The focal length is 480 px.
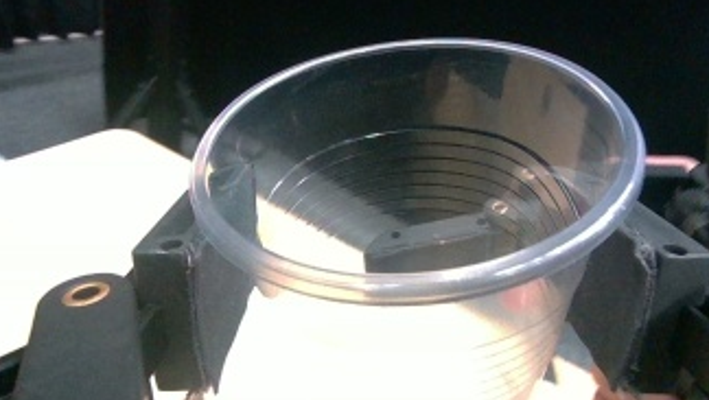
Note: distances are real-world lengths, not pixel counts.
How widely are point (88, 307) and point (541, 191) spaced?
0.097 meters

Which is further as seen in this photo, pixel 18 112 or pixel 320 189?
pixel 18 112

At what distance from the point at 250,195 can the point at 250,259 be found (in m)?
0.037

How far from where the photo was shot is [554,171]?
0.355 ft

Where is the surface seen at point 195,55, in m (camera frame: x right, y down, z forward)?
(-0.468, -0.427, 1.385)

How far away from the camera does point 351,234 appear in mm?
144

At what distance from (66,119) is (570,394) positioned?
1.770 meters

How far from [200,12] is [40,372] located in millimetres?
1433

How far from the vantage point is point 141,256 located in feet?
0.244

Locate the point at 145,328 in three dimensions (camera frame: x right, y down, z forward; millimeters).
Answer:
(-31, 19, 70)

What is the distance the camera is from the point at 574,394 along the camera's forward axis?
15.03 inches

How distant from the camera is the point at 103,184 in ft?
1.479

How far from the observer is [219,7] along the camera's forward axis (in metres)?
1.287

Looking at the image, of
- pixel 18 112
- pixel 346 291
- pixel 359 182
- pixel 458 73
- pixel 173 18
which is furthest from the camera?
pixel 18 112

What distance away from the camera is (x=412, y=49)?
130 mm

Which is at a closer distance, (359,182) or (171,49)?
(359,182)

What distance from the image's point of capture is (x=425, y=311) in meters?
0.067

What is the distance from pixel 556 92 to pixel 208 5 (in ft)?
4.519

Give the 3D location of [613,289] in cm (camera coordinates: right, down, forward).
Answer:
(4.5, 1.5, 8.2)

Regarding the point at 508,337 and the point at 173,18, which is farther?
the point at 173,18

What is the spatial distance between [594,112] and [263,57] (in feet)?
4.224

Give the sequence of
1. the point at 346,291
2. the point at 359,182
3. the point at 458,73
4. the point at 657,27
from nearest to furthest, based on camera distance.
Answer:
the point at 346,291 < the point at 458,73 < the point at 359,182 < the point at 657,27

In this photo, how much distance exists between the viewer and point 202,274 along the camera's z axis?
0.076m
